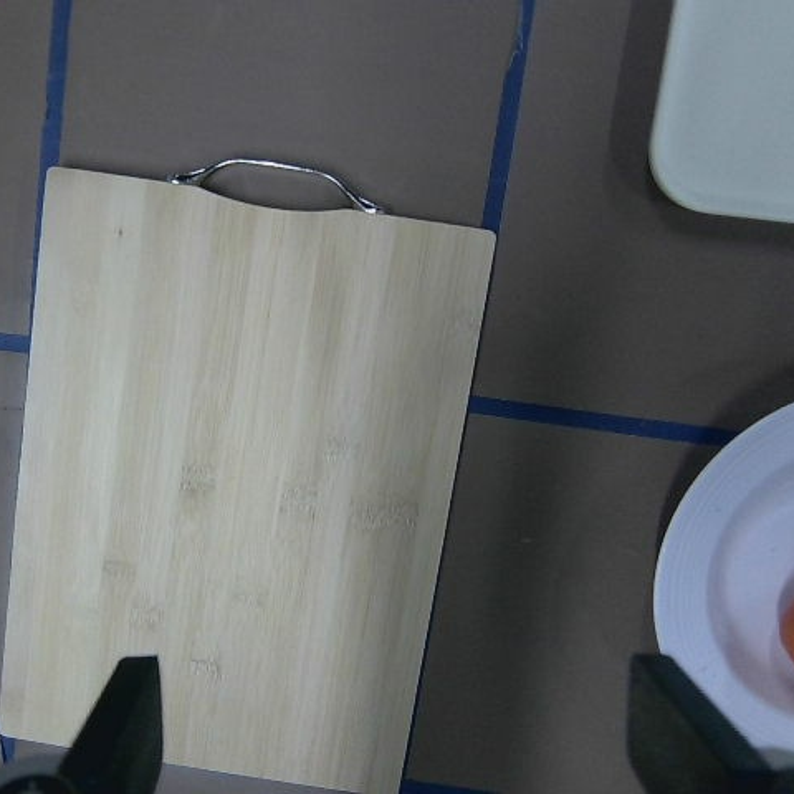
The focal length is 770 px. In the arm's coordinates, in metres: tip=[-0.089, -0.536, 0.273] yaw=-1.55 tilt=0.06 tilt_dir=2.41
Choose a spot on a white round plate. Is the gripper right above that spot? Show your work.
White round plate: at (760, 530)
Where the gripper would land: (371, 433)
Gap right in the picture ≈ 0.211 m
Gap up in the picture ≈ -0.052 m
Picture right, in the arm's axes = (cos(yaw), sin(yaw)) = (cos(-1.55), sin(-1.55)) = (0.021, -1.000)
Picture up, in the arm's axes = (-sin(yaw), cos(yaw)) = (1.000, 0.021)
Move = gap right × picture right + gap up × picture up = 0.211 × (0.021, -1.000) + (-0.052) × (1.000, 0.021) = (-0.048, -0.212) m
Goal = tip + move = (-0.089, -0.536) + (-0.048, -0.212) = (-0.137, -0.748) m
Length of the move = √((-0.048)² + (-0.212)²) = 0.217 m
Lined up (within 0.02 m)? 0.217 ≥ 0.02, so no
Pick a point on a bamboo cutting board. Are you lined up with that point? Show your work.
Bamboo cutting board: at (248, 384)
Where the gripper would land: (371, 433)
Gap right in the picture ≈ -0.066 m
Gap up in the picture ≈ 0.027 m
Picture right, in the arm's axes = (cos(yaw), sin(yaw)) = (cos(-1.55), sin(-1.55)) = (0.021, -1.000)
Picture up, in the arm's axes = (-sin(yaw), cos(yaw)) = (1.000, 0.021)
Move = gap right × picture right + gap up × picture up = -0.066 × (0.021, -1.000) + 0.027 × (1.000, 0.021) = (0.026, 0.067) m
Goal = tip + move = (-0.089, -0.536) + (0.026, 0.067) = (-0.063, -0.469) m
Length of the move = √(0.026² + 0.067²) = 0.072 m
Lined up (within 0.02 m)? 0.072 ≥ 0.02, so no
